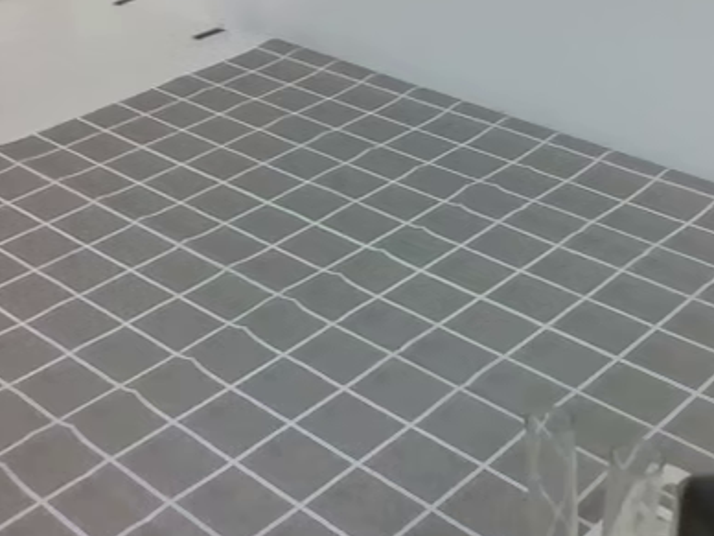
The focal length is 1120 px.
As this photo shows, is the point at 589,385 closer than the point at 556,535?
No

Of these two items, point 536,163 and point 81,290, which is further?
point 536,163

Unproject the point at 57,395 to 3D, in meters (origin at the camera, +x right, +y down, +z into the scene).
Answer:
(-0.156, 0.067, 0.587)

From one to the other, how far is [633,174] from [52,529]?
18.49 inches

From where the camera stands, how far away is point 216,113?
0.90m

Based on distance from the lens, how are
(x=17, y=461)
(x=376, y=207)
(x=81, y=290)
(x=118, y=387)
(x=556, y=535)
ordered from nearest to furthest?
(x=556, y=535) → (x=17, y=461) → (x=118, y=387) → (x=81, y=290) → (x=376, y=207)

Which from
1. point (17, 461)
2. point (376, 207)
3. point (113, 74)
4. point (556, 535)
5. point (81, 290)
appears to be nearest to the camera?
point (556, 535)

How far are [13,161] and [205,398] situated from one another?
1.110ft

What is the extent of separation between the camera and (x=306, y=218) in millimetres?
745

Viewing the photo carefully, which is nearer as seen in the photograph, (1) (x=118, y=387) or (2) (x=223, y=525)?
(2) (x=223, y=525)

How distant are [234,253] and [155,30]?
1.499ft

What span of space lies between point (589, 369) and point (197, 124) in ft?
1.35

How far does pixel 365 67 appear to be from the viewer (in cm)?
96.9

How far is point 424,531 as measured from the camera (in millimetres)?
494

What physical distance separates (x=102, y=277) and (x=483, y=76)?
35.5cm

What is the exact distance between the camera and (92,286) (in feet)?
2.23

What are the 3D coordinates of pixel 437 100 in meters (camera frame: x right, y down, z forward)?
(0.064, -0.133, 0.900)

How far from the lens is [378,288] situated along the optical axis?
667 mm

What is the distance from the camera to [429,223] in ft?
2.40

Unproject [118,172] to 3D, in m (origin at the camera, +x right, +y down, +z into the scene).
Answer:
(-0.171, -0.068, 0.812)

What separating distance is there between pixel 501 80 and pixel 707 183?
0.18 metres

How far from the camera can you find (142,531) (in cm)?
49.9

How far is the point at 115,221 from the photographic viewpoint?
2.455 feet
